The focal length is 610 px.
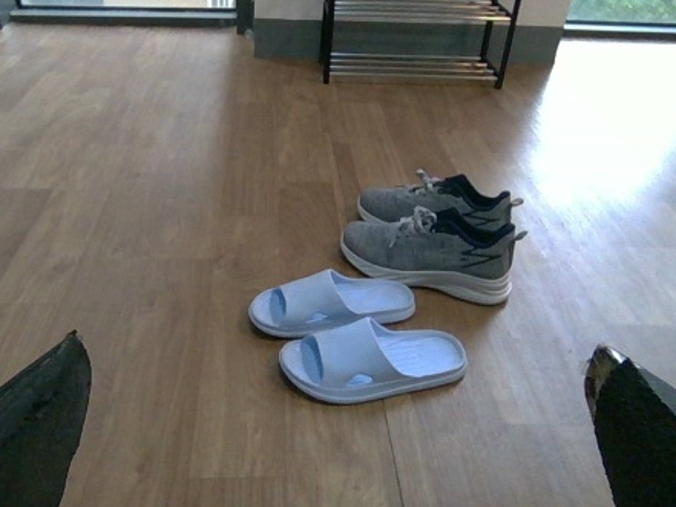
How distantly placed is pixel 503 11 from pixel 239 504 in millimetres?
1480

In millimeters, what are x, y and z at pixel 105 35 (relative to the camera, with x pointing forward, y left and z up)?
(1895, 756, 708)

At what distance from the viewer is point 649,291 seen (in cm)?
93.8

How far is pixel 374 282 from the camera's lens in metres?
0.84

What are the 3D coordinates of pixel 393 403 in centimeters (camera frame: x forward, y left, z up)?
(72.1, -6.2, -17.2)

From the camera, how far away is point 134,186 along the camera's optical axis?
3.586ft

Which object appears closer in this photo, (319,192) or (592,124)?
(319,192)

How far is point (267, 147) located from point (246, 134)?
3.37 inches

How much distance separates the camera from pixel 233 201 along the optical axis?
1065 mm

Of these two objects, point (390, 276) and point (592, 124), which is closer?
point (390, 276)

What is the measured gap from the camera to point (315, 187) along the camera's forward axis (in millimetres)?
1126

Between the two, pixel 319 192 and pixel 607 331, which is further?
pixel 319 192

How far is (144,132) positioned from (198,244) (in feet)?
1.54

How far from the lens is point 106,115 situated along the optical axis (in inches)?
53.58

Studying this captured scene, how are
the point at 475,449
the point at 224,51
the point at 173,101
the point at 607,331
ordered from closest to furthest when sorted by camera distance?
the point at 475,449
the point at 607,331
the point at 173,101
the point at 224,51

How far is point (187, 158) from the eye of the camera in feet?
3.92

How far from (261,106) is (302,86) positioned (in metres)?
0.18

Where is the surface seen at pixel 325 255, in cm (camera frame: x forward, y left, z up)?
(94.5, 2.0, -0.2)

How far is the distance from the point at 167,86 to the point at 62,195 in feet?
1.94

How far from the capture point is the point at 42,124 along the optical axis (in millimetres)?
1295

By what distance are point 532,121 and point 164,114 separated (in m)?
0.86

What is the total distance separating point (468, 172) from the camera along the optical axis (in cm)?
122.3

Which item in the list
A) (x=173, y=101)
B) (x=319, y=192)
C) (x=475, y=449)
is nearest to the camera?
(x=475, y=449)
